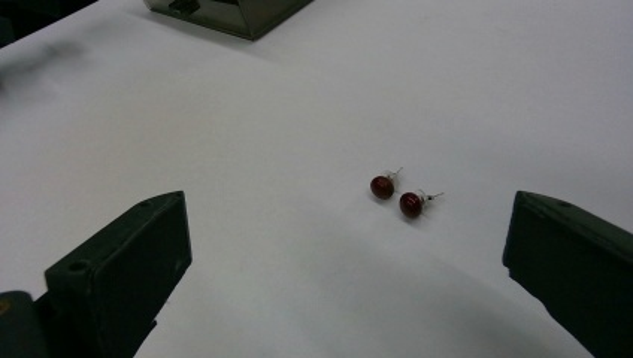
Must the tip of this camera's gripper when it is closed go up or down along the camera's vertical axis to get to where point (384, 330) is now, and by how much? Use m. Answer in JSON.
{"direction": "down", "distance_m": 0.049}

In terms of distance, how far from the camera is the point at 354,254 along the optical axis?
0.139 meters

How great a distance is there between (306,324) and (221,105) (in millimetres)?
172

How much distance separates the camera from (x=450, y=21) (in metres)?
0.239

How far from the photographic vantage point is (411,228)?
0.140 m

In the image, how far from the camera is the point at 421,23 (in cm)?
24.6

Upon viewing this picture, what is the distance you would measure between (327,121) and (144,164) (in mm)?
126

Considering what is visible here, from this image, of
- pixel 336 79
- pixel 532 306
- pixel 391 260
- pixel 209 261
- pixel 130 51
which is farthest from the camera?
pixel 130 51

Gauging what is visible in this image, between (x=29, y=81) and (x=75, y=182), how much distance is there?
253 mm

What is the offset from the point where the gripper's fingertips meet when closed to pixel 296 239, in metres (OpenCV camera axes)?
(-0.018, 0.022, 0.039)

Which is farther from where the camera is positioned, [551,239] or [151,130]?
[151,130]

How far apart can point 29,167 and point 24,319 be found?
270mm

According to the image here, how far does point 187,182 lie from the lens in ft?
0.638

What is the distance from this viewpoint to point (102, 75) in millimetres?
331

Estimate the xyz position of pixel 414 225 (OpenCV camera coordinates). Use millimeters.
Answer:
(43, 21, 141)

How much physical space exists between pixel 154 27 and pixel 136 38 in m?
0.025

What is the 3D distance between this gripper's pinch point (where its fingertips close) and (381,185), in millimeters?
42

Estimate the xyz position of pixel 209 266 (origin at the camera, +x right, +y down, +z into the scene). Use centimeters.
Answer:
(-5.0, 4.1, 15.3)

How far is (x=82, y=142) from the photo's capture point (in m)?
0.255

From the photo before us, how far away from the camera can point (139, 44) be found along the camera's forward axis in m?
0.362

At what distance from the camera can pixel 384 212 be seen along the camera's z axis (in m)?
0.149

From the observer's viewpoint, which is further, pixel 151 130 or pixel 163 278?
pixel 151 130

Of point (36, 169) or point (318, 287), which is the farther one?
point (36, 169)

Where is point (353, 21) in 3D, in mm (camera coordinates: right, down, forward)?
(31, -133, 273)

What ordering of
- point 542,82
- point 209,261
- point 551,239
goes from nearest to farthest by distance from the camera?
1. point 551,239
2. point 209,261
3. point 542,82

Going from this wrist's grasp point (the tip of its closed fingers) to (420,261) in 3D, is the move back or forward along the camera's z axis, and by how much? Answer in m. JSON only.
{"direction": "forward", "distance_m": 0.018}

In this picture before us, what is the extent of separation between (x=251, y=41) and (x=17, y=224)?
22.3cm
